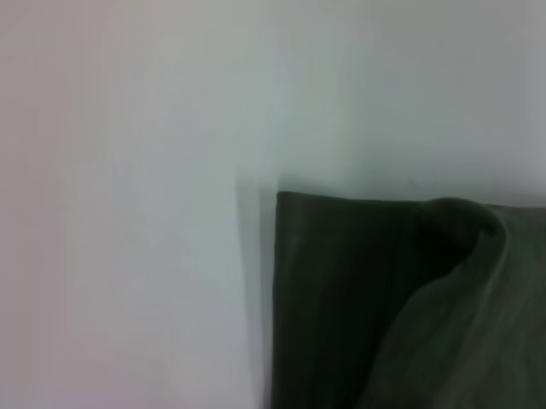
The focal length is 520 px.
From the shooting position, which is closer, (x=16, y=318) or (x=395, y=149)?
(x=16, y=318)

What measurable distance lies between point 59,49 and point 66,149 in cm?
3.5

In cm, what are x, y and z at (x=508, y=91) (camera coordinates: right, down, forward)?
(12.2, -5.9, 26.7)

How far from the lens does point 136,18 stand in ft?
0.627

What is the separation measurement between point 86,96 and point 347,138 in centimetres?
10.6

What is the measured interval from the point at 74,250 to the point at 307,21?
13.4 cm

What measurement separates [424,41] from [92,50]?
15.3 centimetres

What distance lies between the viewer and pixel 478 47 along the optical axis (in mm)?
263

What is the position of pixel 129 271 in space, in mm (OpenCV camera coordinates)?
(-47, 22, 178)

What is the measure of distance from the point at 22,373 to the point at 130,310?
37mm

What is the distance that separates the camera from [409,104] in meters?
0.241

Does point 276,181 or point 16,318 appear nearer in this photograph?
point 16,318

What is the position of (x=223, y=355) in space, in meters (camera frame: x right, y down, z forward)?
(-0.016, 0.054, 0.188)

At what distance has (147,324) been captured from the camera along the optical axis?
0.178 metres

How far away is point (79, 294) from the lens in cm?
17.1

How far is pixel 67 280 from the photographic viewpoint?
0.170m

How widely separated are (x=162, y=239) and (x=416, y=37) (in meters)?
0.156

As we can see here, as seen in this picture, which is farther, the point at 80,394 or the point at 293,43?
the point at 293,43

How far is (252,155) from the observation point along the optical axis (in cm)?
20.4

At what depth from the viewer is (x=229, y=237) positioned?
0.640ft

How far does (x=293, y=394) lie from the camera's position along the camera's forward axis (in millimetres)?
195
